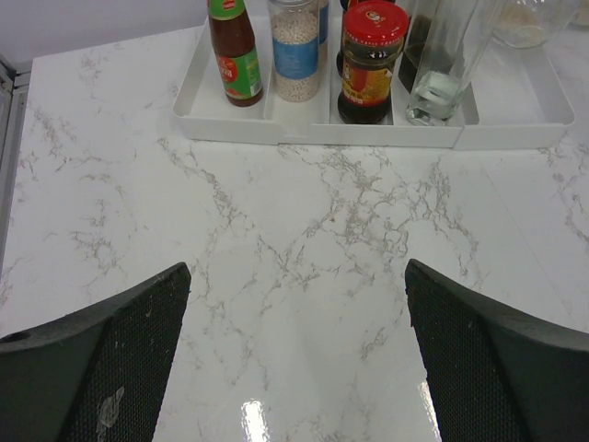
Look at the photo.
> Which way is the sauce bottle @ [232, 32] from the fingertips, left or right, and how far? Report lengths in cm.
Left 7.4 cm
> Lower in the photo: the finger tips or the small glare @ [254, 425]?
The small glare @ [254, 425]
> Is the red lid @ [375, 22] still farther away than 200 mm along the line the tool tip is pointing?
Yes
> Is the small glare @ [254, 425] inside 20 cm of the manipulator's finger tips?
No
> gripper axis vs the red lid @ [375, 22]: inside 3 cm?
No
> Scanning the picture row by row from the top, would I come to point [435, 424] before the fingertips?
No
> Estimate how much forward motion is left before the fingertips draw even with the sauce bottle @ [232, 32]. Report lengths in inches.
13.6 in
